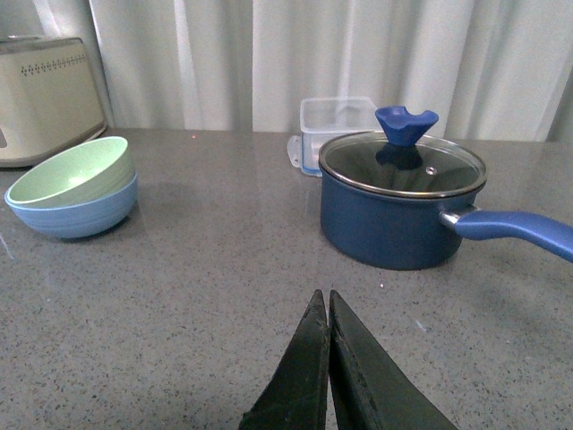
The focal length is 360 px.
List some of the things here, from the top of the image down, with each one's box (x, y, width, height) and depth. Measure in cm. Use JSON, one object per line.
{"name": "white curtain", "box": [0, 0, 573, 142], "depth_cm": 67.6}
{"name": "beige toaster", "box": [0, 37, 107, 131], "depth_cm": 59.8}
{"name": "clear plastic container", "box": [288, 97, 93, 79], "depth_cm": 74.0}
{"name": "blue pot with lid", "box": [319, 107, 254, 163], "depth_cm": 30.8}
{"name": "light green bowl", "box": [6, 136, 129, 73], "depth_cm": 46.3}
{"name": "blue bowl", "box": [4, 173, 134, 65], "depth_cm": 37.1}

